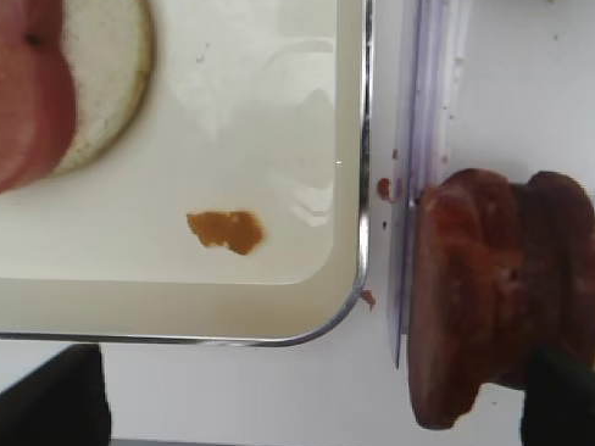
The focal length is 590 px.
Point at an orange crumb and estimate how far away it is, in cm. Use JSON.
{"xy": [224, 230], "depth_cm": 20.4}
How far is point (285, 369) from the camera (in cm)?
22.4
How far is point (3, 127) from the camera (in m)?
0.172
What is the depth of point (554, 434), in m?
0.105
